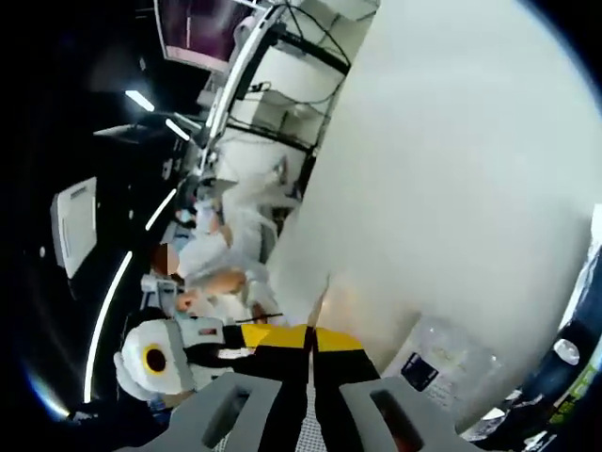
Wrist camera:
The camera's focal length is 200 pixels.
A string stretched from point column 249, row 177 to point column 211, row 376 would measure 143 centimeters.
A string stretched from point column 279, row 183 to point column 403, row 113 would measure 145 centimeters.
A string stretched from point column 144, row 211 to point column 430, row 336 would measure 477 centimeters.
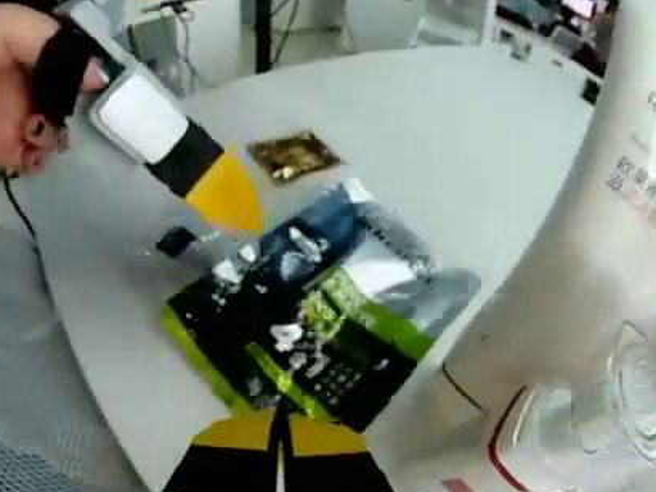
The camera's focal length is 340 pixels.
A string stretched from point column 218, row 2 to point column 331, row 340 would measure 201 centimeters.
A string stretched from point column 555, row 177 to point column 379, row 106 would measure 23 centimeters.
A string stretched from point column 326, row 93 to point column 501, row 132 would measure 23 centimeters.
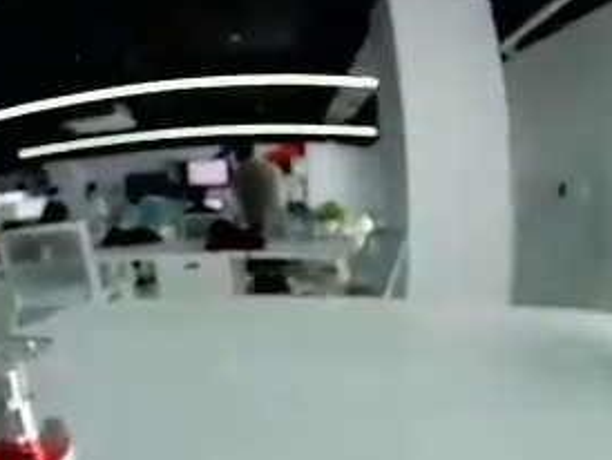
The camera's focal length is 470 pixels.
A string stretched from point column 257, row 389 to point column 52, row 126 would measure 530 centimeters.
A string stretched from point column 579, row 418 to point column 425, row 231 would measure 250 centimeters.
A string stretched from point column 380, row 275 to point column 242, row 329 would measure 151 centimeters.
